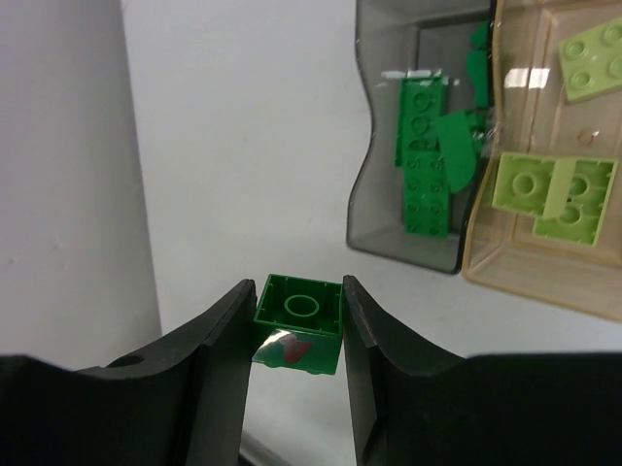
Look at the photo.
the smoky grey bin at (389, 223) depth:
11.8 in
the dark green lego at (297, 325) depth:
5.6 in
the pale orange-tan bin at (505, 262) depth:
9.4 in
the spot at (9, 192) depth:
20.6 in
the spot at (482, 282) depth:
8.2 in
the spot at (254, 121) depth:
15.5 in
